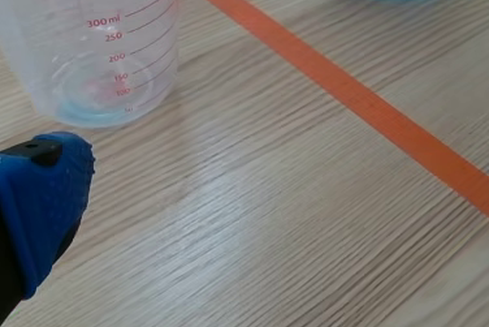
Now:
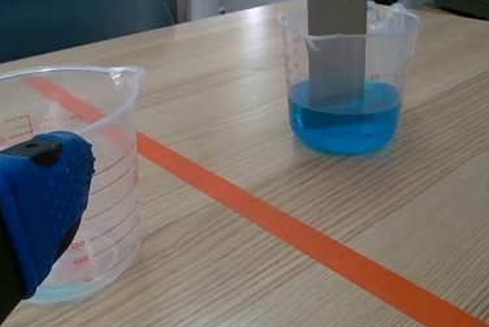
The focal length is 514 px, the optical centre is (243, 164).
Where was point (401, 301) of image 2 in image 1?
[423, 155]
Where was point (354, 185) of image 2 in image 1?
[392, 29]
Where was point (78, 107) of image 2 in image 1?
out of view
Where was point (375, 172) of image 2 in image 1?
[415, 17]
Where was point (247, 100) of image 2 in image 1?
out of view
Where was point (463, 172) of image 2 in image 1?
out of view
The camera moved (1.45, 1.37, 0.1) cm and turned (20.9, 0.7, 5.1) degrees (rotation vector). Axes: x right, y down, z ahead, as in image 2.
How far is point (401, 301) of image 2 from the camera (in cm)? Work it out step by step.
In image 1: (423, 155)
Lens distortion: small
With the camera's turn undone = (423, 155) rotated by (-20.9, -0.7, -5.1) degrees = (433, 332)
Shift in x = 433 - 401 = 32 px
Pixels from centre = 433 - 243 = 190 px
Depth = (focal length * move right - pixels from centre * move ahead) / shift = (514 * 1.45 - 190 * 0.1) / 32 = (745.3 - 19) / 32 = 726.3 / 32 = 22.7 cm
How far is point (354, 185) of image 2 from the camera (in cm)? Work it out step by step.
In image 1: (392, 29)
Lens distortion: small
With the camera's turn undone = (392, 29) rotated by (-20.9, -0.7, -5.1) degrees = (377, 208)
Shift in x = 377 - 354 = 23 px
Pixels from centre = 377 - 243 = 134 px
Depth = (focal length * move right - pixels from centre * move ahead) / shift = (514 * 1.45 - 134 * 0.1) / 23 = (745.3 - 13.4) / 23 = 731.9 / 23 = 31.8 cm
